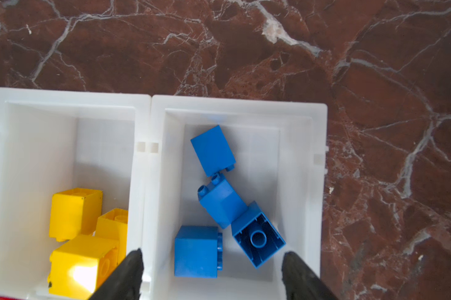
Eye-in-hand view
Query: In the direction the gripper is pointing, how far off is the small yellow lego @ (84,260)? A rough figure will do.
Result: Ignoring sideways offset, the small yellow lego @ (84,260) is ahead of the fingertips along the approach axis by 45 millimeters.
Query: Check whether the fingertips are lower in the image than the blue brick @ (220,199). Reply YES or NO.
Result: YES.
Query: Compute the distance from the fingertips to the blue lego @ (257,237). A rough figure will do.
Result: The distance from the fingertips to the blue lego @ (257,237) is 100 millimeters.
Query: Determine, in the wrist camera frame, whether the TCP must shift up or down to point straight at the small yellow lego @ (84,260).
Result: In this camera frame, the fingers aim at the small yellow lego @ (84,260) once they move down.
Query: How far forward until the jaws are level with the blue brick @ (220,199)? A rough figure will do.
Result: Depth-wise, along the approach, the blue brick @ (220,199) lies in front of the fingers by 89 millimeters.
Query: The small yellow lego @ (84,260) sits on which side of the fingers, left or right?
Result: In the photo, the small yellow lego @ (84,260) is found to the left of the gripper.
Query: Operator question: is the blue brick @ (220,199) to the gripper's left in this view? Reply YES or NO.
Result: NO.
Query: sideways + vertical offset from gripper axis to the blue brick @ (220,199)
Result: In the gripper's own frame, pointing the fingers straight at the blue brick @ (220,199) calls for a shift of 11 millimeters right and 47 millimeters down.
